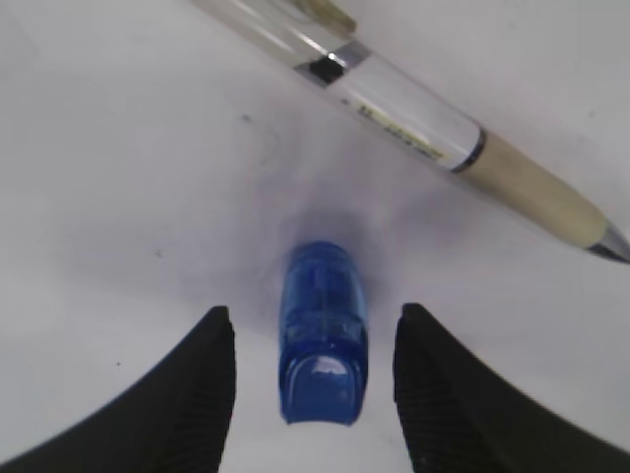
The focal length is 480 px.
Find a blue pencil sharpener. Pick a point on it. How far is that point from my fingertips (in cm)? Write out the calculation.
Where the fingertips would meet: at (312, 319), depth ≈ 12.1 cm
Blue pencil sharpener: at (322, 331), depth ≈ 9.9 cm
Forward = object depth - fingertip depth = 9.9 - 12.1 = -2.2 cm
Right of the fingertips ≈ 0.2 cm
Down from the fingertips ≈ -0.2 cm
Distance = sqrt(forward^2 + right^2 + down^2) = sqrt((-2.2)^2 + 0.2^2 + (-0.2)^2) = 2.2 cm
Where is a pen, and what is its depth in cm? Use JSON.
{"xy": [434, 139], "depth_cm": 10.4}
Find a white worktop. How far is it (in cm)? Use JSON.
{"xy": [118, 148], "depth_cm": 11.5}
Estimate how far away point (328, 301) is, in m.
0.11
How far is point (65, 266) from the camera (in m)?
0.13
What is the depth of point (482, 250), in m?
0.13
